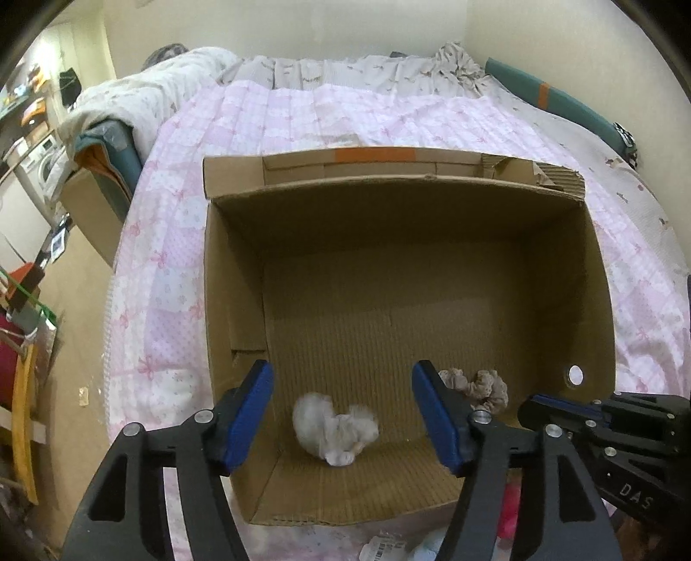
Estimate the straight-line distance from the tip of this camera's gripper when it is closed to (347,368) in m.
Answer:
0.082

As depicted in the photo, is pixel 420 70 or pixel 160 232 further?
pixel 420 70

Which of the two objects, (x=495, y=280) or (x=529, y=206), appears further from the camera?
(x=495, y=280)

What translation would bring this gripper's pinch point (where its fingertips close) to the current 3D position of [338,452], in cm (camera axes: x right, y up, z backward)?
(-0.2, -7.7, -3.3)

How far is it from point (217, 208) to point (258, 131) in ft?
1.556

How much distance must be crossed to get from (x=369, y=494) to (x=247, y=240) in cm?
18.5

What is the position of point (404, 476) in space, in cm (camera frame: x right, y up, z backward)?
(4.1, -12.0, -14.2)

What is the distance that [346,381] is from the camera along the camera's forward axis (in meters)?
0.206

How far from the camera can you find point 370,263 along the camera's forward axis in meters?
0.227

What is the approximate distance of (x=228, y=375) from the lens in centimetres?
12.4

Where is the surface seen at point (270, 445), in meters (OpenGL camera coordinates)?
(-0.054, -0.114, -0.170)

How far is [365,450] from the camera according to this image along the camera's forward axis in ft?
0.624

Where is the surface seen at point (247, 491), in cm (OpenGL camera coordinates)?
(-5.2, -10.8, -10.9)

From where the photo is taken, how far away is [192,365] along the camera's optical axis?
22.2cm

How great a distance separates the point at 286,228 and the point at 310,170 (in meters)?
0.148

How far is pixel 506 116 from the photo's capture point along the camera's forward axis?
1.923 ft

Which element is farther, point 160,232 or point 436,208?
point 160,232

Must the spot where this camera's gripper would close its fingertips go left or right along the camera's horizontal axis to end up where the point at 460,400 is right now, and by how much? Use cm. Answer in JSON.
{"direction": "right", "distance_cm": 4.2}

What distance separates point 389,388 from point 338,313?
75 mm

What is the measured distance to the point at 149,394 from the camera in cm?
19.5

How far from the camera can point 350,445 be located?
0.551 ft

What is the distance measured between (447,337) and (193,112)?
636 mm

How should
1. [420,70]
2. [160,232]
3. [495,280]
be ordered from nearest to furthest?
[495,280] → [160,232] → [420,70]

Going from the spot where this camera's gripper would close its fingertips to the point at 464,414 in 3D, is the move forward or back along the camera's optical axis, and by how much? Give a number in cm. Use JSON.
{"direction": "back", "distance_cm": 5.6}

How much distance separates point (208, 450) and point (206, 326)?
0.063m

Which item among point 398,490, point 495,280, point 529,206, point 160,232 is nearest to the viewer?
point 398,490

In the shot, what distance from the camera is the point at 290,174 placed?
0.282 metres
